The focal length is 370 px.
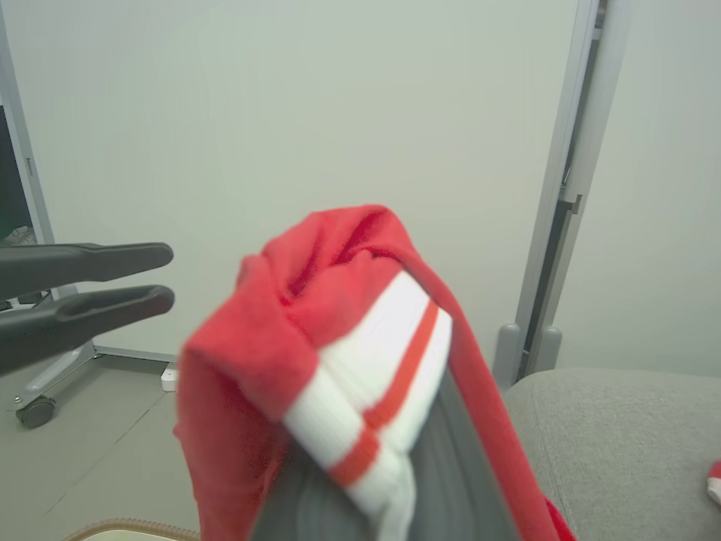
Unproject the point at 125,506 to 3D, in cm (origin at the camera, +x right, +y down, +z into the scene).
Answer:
(-38.8, 39.1, 61.8)

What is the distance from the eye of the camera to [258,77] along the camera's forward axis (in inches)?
23.87

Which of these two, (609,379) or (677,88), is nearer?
(609,379)

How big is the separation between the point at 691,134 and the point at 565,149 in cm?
19.1

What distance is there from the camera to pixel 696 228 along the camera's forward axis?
0.570 metres

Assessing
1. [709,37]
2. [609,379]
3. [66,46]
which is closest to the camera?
[609,379]

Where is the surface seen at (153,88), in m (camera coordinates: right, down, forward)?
(-0.355, -0.313, 0.643)

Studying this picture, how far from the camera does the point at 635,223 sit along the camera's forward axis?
23.13 inches

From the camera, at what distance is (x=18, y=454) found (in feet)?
2.308

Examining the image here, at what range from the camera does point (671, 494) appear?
0.823 feet

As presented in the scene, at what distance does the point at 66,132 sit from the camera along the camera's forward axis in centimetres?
70.0

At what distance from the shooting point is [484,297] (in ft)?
2.259

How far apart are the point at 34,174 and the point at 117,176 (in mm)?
187

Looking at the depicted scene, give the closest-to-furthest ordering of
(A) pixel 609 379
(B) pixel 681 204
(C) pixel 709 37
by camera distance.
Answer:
1. (A) pixel 609 379
2. (C) pixel 709 37
3. (B) pixel 681 204

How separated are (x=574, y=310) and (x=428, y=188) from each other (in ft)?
1.208

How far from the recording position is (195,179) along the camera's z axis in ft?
2.274

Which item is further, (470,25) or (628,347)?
(628,347)

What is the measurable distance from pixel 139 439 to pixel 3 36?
77.9 centimetres

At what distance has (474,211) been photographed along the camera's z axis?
63.0 centimetres

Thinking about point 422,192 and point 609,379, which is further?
point 422,192

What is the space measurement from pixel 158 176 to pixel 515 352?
0.766 m

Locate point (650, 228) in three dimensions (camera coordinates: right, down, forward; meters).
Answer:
(0.499, -0.072, 0.586)

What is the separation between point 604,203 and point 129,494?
947mm
